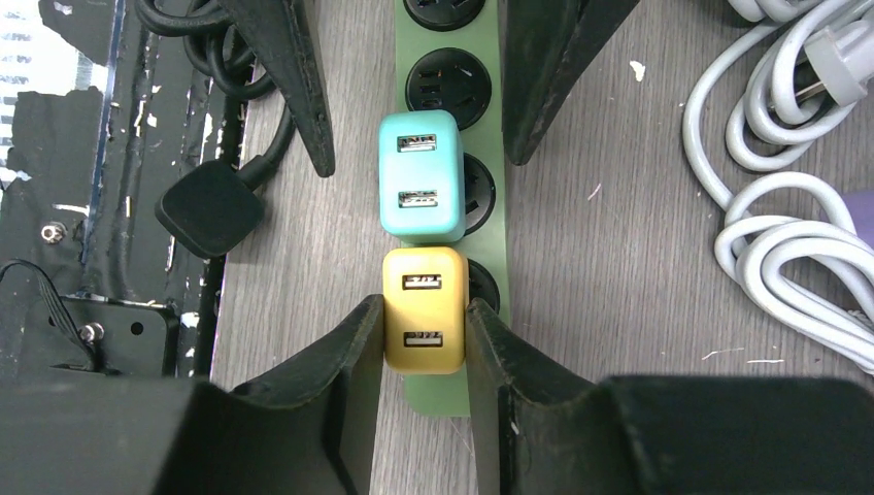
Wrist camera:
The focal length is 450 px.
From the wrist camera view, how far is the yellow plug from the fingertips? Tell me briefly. 0.011 meters, roughly.
